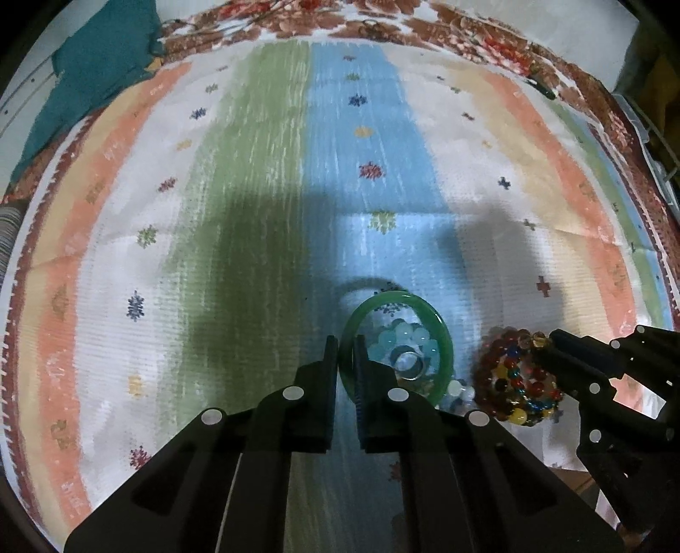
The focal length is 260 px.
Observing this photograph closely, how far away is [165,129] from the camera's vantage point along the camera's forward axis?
0.706 ft

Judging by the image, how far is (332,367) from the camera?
98 mm

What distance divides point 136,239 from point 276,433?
0.667 ft

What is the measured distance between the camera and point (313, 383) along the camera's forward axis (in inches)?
3.48

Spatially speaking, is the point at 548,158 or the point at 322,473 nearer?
the point at 322,473

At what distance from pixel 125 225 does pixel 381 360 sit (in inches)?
9.51

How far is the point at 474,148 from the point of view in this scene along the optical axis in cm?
23.2

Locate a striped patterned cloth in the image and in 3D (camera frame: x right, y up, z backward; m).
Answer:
(254, 212), at (-0.068, 0.052, -0.185)

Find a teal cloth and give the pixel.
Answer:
[93,68]

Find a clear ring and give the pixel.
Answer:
(410,365)

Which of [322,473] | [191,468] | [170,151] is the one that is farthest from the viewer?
[170,151]

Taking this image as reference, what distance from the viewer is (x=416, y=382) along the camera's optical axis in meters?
0.151

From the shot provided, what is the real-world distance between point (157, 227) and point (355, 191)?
0.167m

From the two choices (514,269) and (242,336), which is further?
(514,269)

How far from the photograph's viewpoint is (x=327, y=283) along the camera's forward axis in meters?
0.171

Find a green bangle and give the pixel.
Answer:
(442, 335)

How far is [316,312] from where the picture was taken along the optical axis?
164 mm

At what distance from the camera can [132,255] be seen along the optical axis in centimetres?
16.1

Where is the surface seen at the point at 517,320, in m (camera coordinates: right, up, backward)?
(0.134, -0.031, -0.169)

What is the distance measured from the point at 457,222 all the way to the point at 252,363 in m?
0.183

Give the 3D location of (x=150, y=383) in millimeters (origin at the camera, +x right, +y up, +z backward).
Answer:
(-133, -71, -132)
